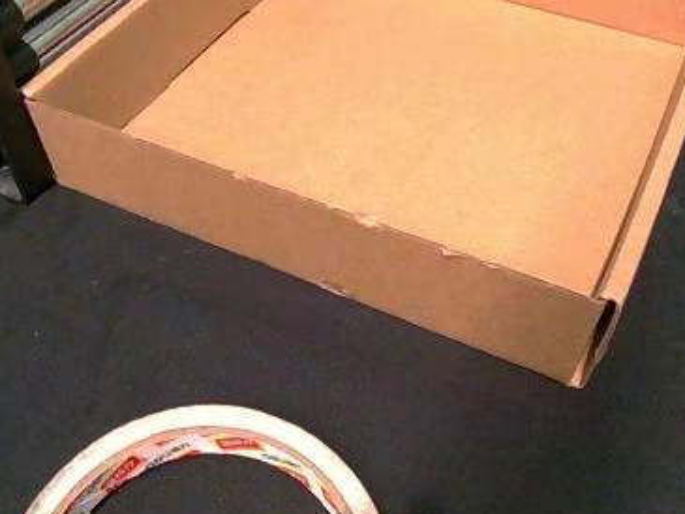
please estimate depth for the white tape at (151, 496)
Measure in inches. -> Roughly 7.5 in.
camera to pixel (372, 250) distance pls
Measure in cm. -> I'd estimate 21.2 cm.
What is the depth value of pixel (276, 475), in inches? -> The depth is 7.6 in.
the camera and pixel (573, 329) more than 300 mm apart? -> no
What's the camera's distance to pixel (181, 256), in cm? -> Looks like 24.8 cm.
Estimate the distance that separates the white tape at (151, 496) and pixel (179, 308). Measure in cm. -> roughly 6.3 cm
